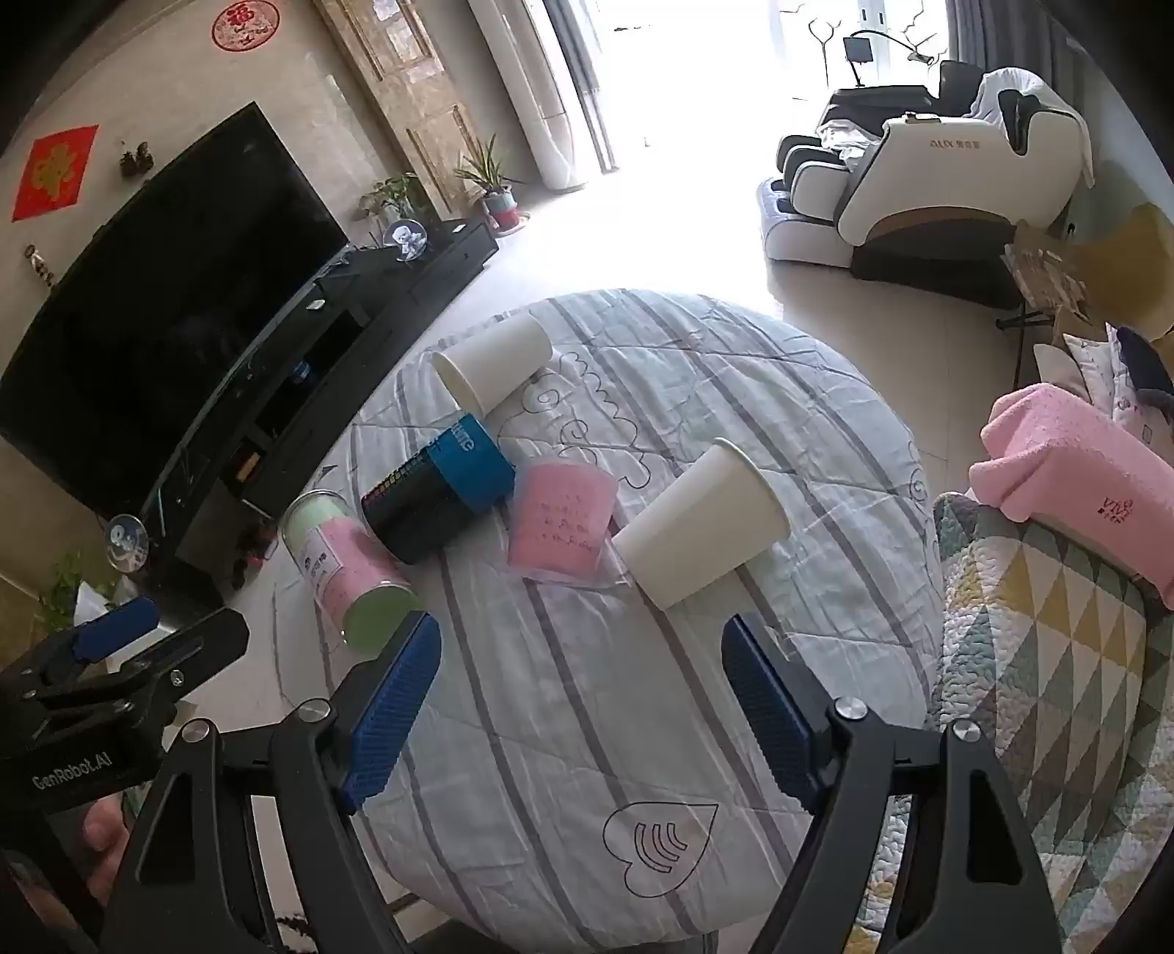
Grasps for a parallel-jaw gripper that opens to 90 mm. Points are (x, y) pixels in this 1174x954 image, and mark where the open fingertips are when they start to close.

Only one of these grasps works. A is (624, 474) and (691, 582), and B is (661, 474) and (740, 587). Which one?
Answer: B

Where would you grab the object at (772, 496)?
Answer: [[655, 483], [734, 589]]

